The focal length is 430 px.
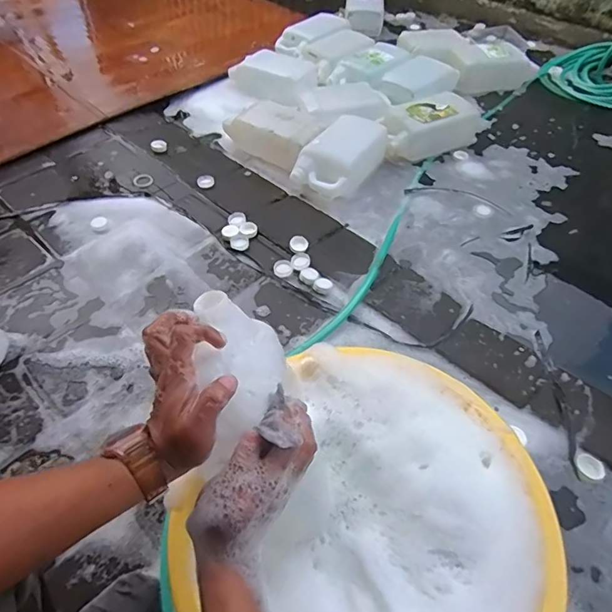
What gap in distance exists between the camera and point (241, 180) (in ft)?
4.346

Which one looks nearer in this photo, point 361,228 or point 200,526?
point 200,526

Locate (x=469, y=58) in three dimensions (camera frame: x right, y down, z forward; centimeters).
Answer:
(64.1, -97.3, 169.7)

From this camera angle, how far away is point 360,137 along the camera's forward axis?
4.206ft

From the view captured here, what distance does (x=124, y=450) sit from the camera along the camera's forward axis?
0.363 metres

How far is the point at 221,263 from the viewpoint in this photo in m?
1.079

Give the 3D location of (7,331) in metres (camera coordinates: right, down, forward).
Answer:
(-0.654, 0.057, 0.944)

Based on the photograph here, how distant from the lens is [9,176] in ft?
4.364

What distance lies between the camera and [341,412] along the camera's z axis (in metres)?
0.671

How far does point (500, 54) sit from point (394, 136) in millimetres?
753

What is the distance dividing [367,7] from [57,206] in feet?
5.588

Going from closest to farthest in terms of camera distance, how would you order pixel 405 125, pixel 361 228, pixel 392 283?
1. pixel 392 283
2. pixel 361 228
3. pixel 405 125

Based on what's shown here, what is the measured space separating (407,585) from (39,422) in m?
0.708

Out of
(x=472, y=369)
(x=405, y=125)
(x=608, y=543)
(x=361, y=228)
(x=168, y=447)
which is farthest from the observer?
(x=405, y=125)

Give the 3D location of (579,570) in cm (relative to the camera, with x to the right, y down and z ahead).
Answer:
(42.9, 41.5, 67.7)

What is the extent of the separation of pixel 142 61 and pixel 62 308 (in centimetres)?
134.2

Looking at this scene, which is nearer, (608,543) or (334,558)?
(334,558)

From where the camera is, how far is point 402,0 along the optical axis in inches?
94.27

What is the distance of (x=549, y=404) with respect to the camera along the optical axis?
84.0cm

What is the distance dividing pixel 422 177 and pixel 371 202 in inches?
8.78

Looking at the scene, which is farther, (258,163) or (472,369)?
(258,163)

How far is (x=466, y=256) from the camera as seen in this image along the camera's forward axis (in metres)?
1.139

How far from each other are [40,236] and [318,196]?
761 millimetres
